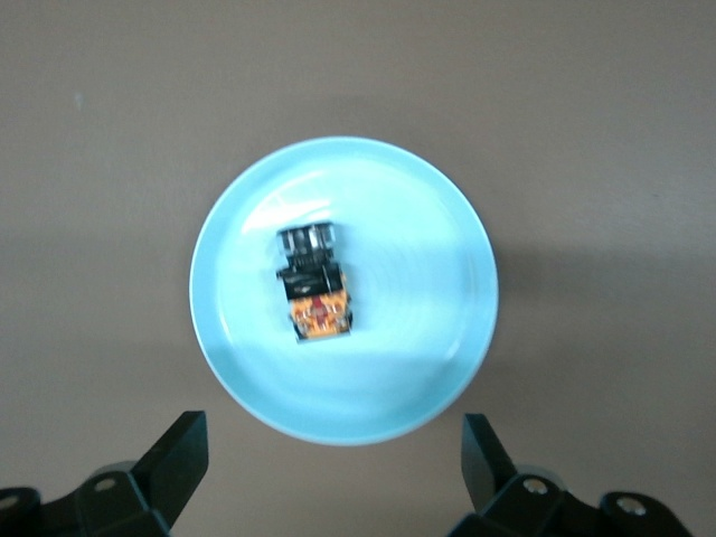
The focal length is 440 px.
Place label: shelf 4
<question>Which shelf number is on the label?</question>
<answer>The label says shelf 4.</answer>
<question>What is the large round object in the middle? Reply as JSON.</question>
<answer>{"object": "plate"}</answer>
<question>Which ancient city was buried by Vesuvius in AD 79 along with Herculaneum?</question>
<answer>Pompeii</answer>
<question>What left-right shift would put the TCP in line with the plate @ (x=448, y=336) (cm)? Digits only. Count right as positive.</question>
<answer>6.5</answer>
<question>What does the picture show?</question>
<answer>A small black and orange electrical part sits on a light blue plate on a grey-brown surface, with two dark gripper fingers at the bottom.</answer>
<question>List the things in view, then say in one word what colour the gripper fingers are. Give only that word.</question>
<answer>Black</answer>
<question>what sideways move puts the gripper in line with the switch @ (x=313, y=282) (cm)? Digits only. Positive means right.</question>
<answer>-1.7</answer>
